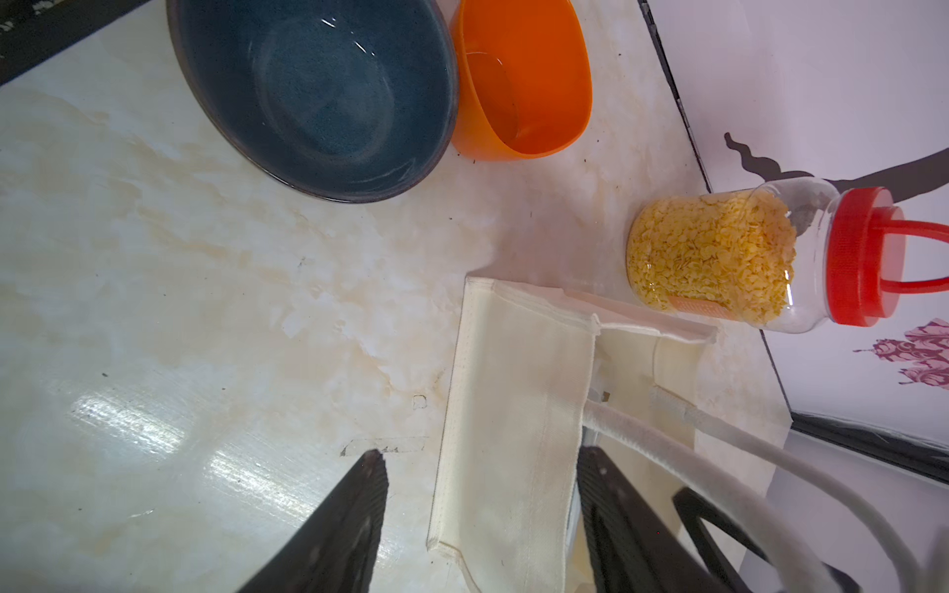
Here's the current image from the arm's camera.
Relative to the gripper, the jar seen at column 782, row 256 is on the right.
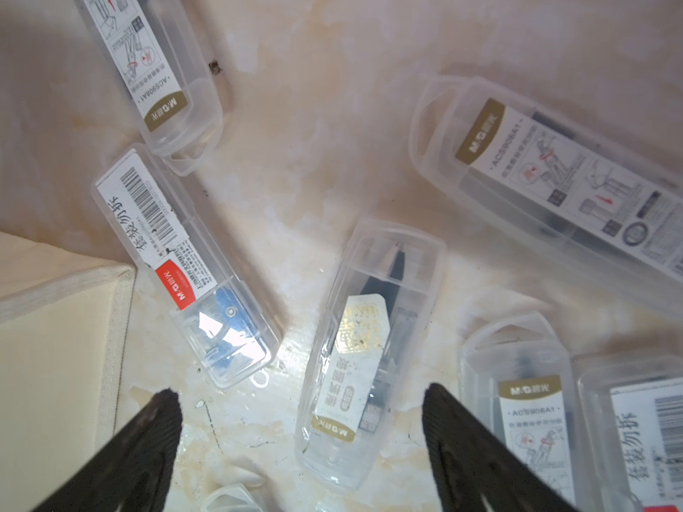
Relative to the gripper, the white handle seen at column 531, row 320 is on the right.
